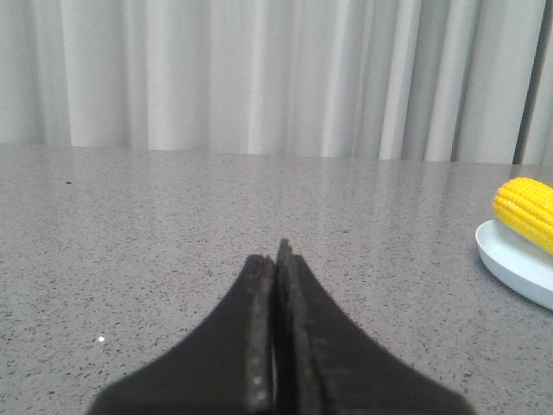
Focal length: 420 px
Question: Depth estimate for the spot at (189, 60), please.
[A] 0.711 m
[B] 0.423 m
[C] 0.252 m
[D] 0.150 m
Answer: [A]

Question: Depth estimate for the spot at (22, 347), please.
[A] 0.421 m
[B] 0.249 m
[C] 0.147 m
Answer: [B]

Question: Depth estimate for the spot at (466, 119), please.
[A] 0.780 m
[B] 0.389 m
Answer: [A]

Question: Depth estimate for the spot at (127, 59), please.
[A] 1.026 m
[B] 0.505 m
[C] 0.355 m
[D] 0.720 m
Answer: [D]

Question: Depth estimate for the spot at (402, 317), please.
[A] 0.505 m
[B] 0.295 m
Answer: [B]

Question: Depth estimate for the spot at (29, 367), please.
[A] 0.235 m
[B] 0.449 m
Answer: [A]

